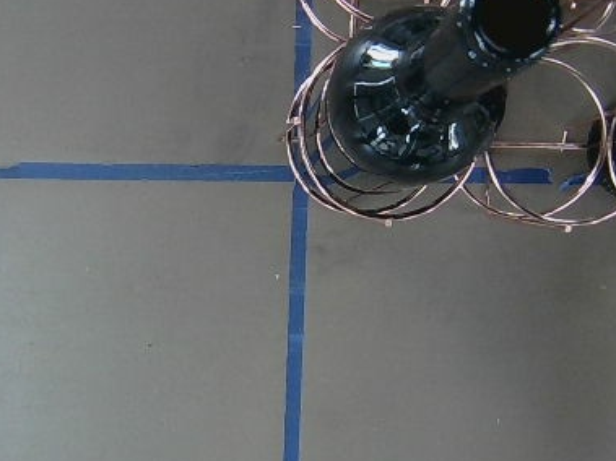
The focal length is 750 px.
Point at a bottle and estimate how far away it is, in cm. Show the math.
Location: (416, 85)
Opposite edges: (373, 25), (504, 107)
Size in pixels = sqrt((504 - 373)**2 + (107 - 25)**2) = 155 px
Real size ~ 6.1 cm
Distance = focal length * real size / size in pixels = 750 * 6.1 / 155 = 29.5 cm
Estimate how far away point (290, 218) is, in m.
0.466
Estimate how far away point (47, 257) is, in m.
0.469
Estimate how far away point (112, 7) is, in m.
0.447
